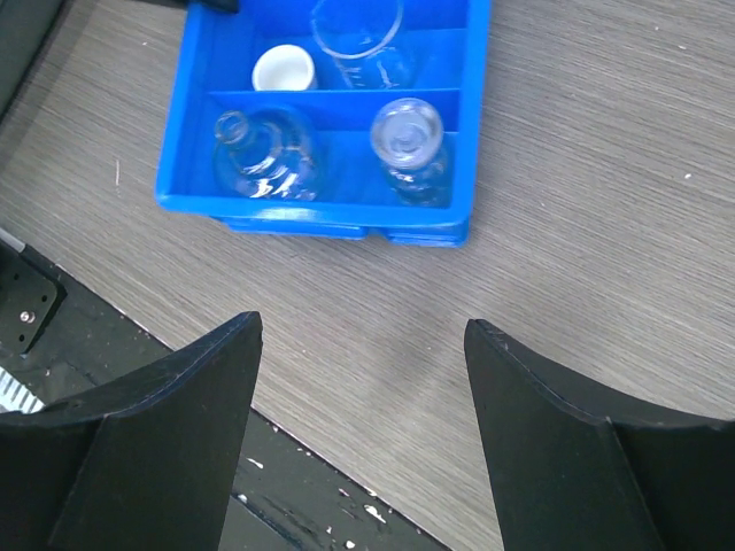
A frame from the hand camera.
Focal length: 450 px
I want to know how far the spot at x=510, y=215 is from the camera. 315 millimeters.
Find the distance between the spot at x=324, y=286 and the camera. 341 millimeters.
Give the 3D distance separating the spot at x=536, y=180 and the spot at x=324, y=286. 171 millimeters.
